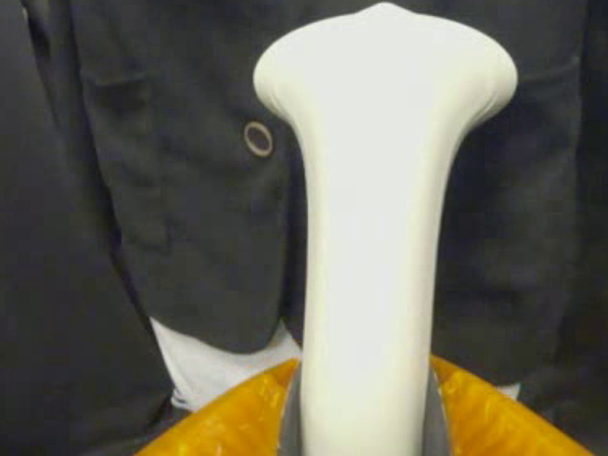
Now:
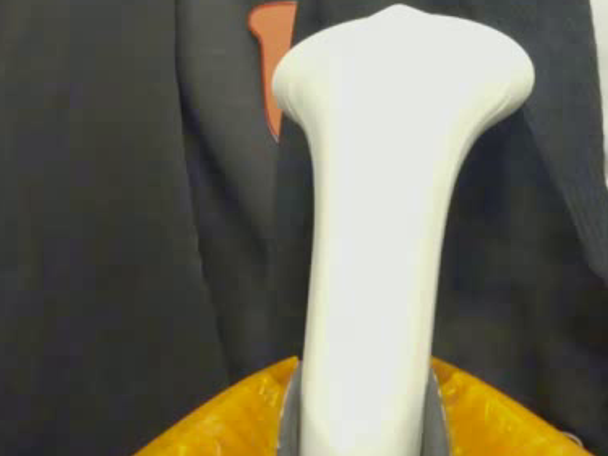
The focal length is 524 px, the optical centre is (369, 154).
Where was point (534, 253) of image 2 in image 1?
out of view
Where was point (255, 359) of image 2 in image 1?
[143, 263]
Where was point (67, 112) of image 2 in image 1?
out of view
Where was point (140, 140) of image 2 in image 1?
out of view
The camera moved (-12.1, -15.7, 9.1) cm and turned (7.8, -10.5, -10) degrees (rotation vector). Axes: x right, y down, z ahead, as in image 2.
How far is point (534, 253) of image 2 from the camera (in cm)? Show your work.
In image 1: out of view, so can't triangulate
Depth by eye ~ 23.7 cm
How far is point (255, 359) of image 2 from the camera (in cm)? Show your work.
In image 1: (143, 263)
Lens distortion: too large to triangulate
Depth by eye ~ 107.0 cm
